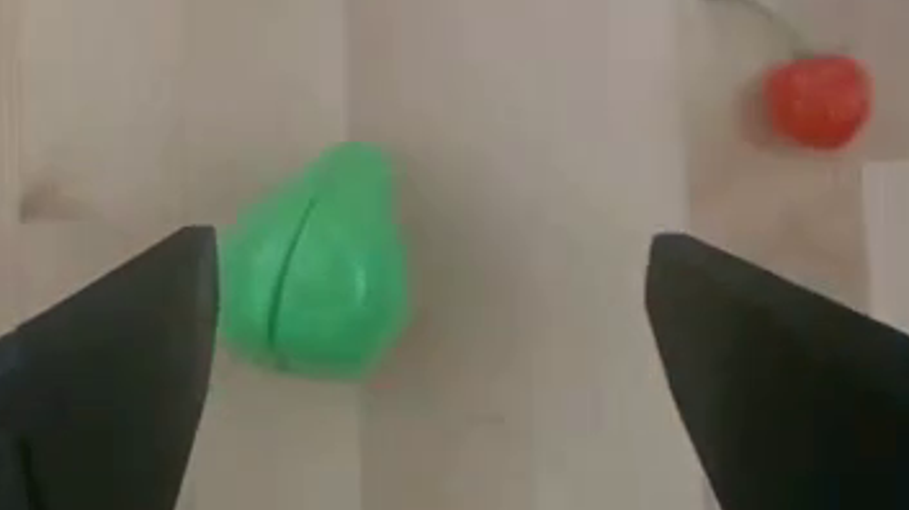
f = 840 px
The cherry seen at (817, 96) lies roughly 15.6 centimeters from the fingertips.
